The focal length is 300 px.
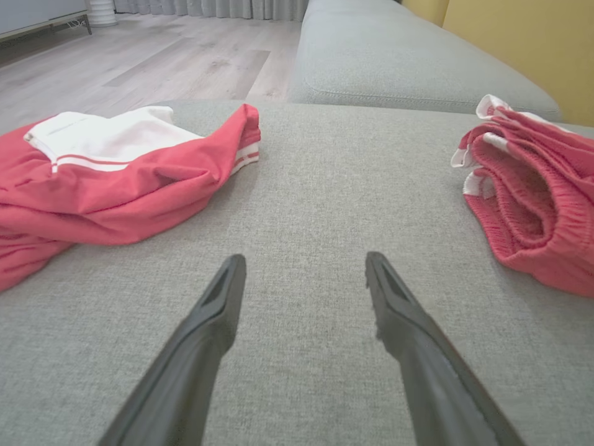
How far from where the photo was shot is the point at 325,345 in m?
0.15

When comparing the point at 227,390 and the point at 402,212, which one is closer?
the point at 227,390

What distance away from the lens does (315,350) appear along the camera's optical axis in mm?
153

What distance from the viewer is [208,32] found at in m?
2.61

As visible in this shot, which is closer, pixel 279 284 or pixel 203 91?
pixel 279 284

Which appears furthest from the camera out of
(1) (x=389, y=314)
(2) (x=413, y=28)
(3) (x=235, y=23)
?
(3) (x=235, y=23)

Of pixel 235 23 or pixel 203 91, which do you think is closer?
pixel 203 91

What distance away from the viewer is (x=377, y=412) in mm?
134

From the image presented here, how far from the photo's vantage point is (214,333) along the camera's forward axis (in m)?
0.08

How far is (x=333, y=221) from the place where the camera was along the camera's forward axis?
0.711ft

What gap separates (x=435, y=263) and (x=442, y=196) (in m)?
0.07

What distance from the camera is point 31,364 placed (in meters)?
0.15

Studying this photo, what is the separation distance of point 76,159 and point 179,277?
109mm

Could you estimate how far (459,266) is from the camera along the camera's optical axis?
0.19 metres

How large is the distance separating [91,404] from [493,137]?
0.28 metres

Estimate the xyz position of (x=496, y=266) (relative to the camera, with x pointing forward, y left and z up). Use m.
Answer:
(0.189, -0.128, -0.028)

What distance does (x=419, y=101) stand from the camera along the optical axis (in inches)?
22.37

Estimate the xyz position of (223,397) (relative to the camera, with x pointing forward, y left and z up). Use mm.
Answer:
(139, 35, -82)

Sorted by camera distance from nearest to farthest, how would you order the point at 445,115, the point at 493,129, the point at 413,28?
the point at 493,129 < the point at 445,115 < the point at 413,28

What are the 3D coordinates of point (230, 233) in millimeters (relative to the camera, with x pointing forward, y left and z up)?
(208, 45, -7)

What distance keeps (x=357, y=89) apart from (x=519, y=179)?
444 millimetres

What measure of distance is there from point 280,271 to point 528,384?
14.3cm

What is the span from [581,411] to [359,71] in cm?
61.3
